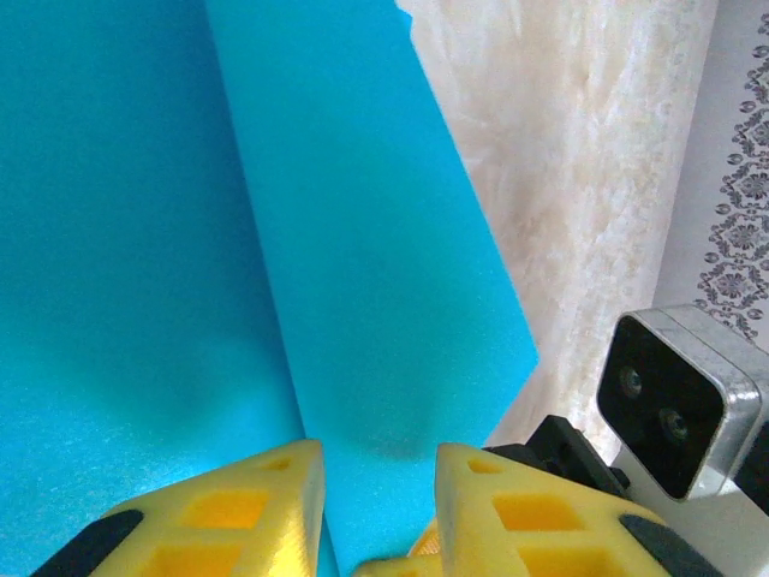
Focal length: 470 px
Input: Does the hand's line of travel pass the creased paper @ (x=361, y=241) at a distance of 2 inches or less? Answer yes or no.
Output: Yes.
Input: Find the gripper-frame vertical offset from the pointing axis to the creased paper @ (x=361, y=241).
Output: Up 3.8 centimeters.
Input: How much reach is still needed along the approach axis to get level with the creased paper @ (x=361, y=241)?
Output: 2.4 centimeters.
